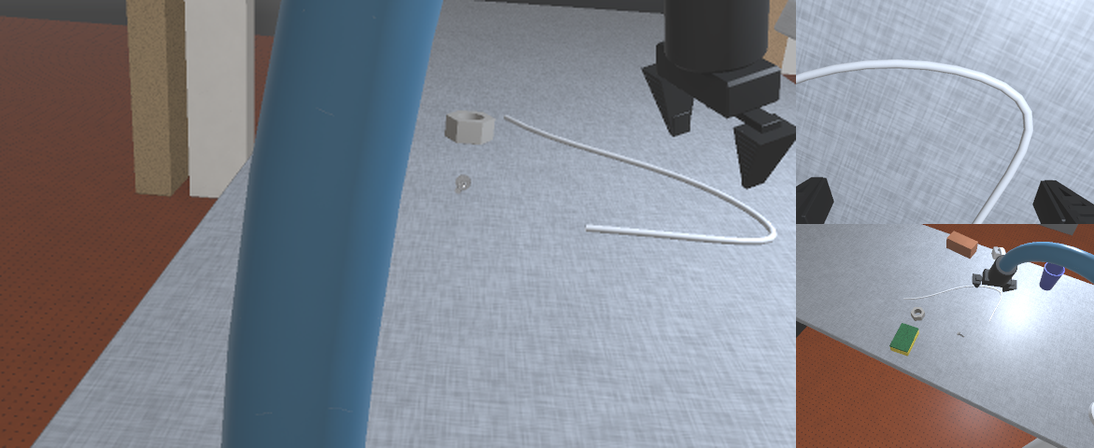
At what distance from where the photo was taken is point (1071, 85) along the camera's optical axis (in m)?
0.125

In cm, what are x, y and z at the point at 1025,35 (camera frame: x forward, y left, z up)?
(12.2, -4.1, 3.9)

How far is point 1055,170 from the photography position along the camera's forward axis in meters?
0.136

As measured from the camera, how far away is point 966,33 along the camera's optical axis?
0.123 metres

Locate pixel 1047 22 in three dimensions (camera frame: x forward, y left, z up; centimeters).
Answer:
(12.0, -5.1, 4.5)

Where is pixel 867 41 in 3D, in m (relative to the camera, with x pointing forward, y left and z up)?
(0.128, 0.044, 0.039)

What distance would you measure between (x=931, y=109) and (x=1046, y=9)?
78 millimetres

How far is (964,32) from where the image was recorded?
0.123 m

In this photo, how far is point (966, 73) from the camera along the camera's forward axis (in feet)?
0.404

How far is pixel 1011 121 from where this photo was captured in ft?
0.432

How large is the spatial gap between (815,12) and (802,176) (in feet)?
0.347

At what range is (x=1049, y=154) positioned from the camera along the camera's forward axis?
134 millimetres

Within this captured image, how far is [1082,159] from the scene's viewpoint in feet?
0.438

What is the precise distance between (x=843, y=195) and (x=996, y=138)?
10.9cm

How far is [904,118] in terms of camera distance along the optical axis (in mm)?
136
